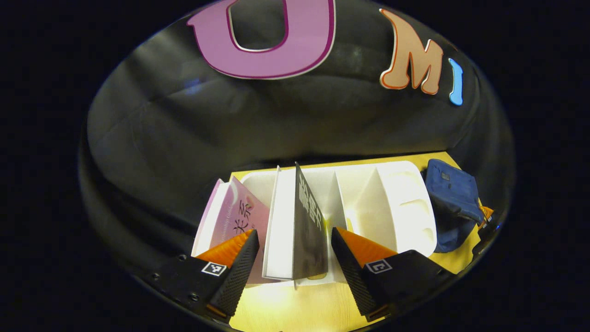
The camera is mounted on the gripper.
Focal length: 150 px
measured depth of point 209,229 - 12.2 centimetres
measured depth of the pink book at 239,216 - 17.1 centimetres
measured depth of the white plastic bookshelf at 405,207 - 19.8 centimetres
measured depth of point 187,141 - 32.5 centimetres
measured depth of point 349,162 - 49.4 centimetres
